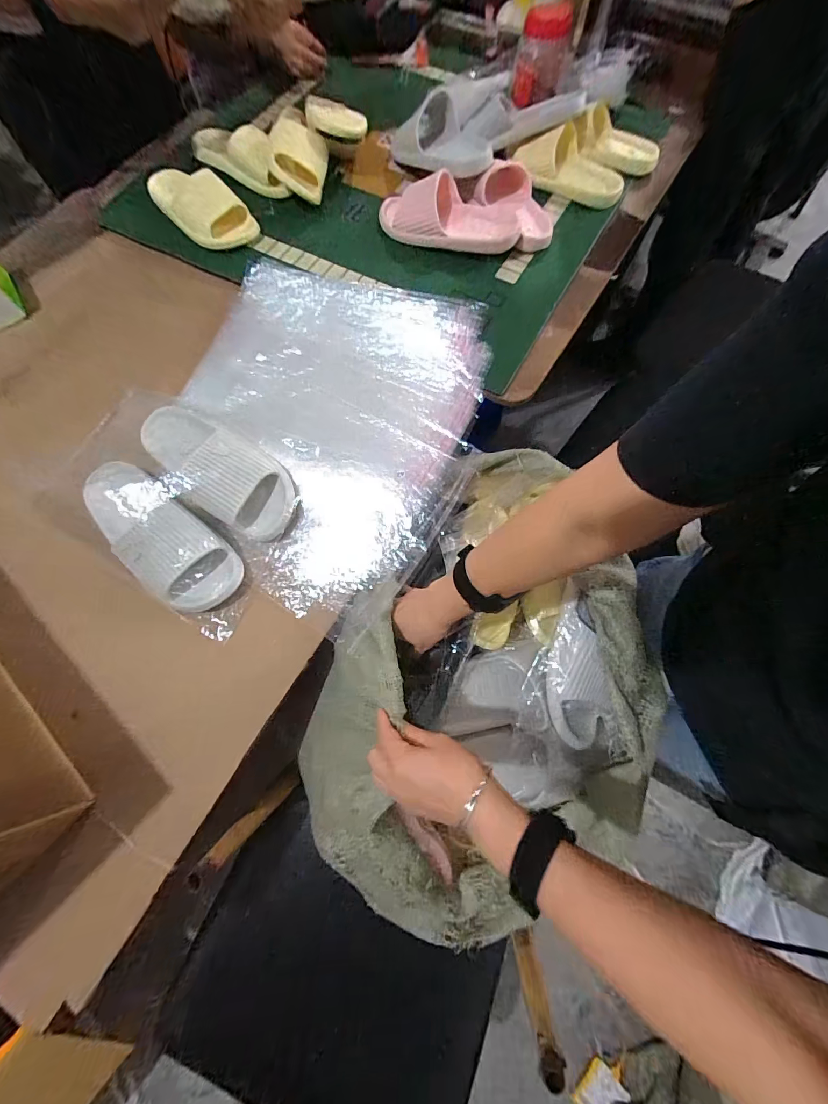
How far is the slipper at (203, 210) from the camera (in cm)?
69.3
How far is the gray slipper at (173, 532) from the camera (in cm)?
48.3
